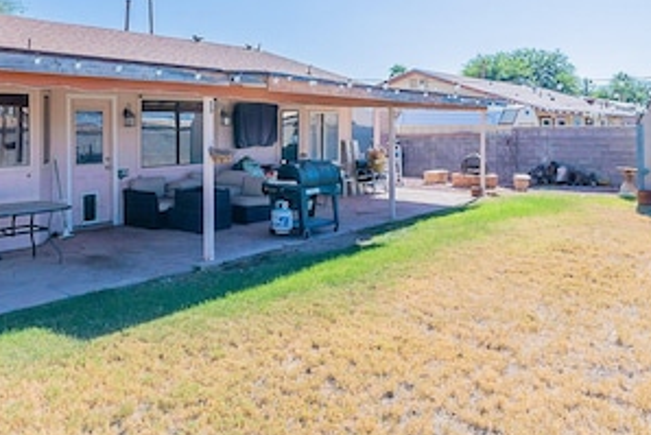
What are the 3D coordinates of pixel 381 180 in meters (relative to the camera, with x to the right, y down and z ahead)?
(1.42, -1.10, 16.79)

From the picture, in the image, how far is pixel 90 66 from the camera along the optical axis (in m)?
5.58

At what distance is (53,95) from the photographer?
8195 mm

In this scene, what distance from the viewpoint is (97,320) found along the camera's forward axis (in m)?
5.18

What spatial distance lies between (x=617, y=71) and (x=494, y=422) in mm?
78580

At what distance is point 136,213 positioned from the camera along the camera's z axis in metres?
9.76

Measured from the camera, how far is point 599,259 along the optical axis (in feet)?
27.4

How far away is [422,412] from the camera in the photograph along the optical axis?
393 cm

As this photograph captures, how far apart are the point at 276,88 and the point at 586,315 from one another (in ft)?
14.5

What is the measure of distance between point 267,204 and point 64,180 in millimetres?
3620

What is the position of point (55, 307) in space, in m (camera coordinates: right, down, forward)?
(-2.58, 0.85, 5.54)

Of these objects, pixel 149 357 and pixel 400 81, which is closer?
pixel 149 357

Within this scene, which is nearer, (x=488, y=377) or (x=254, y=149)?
(x=488, y=377)

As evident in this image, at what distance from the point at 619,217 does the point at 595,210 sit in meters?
0.82

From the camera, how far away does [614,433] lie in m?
3.84

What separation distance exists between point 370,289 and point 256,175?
5163 mm

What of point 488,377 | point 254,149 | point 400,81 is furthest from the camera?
point 400,81

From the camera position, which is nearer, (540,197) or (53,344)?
(53,344)

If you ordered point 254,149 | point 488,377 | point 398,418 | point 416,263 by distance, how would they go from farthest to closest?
point 254,149 → point 416,263 → point 488,377 → point 398,418

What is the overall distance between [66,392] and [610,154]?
1704 cm

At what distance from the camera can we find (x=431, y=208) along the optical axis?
13022 millimetres

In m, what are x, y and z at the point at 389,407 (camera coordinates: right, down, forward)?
(0.35, 1.11, 3.94)

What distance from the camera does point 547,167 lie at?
18.3 metres
